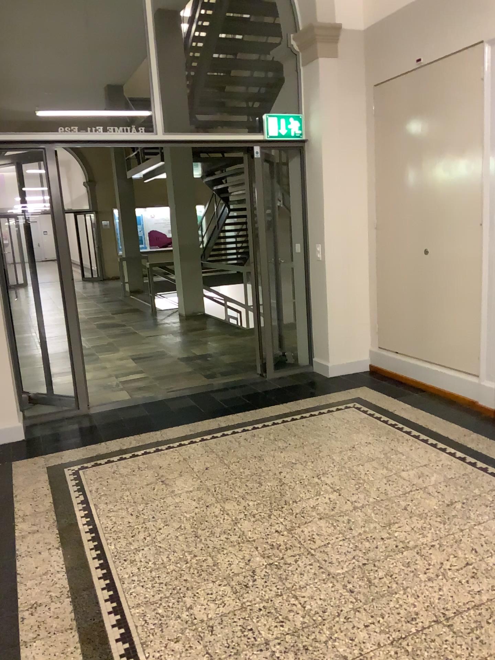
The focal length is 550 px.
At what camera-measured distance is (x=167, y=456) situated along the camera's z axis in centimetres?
354

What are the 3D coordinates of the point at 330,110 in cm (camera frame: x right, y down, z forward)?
(71, -181, 466)

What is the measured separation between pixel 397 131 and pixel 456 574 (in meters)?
3.47

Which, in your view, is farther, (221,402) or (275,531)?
(221,402)

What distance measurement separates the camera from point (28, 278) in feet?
13.9

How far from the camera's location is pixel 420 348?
4527mm

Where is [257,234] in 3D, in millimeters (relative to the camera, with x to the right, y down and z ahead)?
(102, -791, 4906)

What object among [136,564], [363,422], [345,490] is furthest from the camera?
[363,422]

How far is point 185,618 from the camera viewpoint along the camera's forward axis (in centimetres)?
206

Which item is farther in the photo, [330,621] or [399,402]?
[399,402]

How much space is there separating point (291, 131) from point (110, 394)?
110 inches

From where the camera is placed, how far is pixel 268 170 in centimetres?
488

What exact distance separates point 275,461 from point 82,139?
2.76 metres

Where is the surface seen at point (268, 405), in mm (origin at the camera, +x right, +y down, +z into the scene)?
(172, 649, 4324)

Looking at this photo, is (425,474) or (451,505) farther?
(425,474)

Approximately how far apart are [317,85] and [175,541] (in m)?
3.84

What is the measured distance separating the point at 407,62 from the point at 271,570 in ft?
12.5

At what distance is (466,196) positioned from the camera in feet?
12.7

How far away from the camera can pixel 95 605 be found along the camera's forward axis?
2152 mm

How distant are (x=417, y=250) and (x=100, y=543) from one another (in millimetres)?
3222

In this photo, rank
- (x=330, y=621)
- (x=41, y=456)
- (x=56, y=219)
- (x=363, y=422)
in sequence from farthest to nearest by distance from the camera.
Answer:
1. (x=56, y=219)
2. (x=363, y=422)
3. (x=41, y=456)
4. (x=330, y=621)

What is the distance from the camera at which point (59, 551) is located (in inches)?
99.7

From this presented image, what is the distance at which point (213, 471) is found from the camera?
3.27 meters
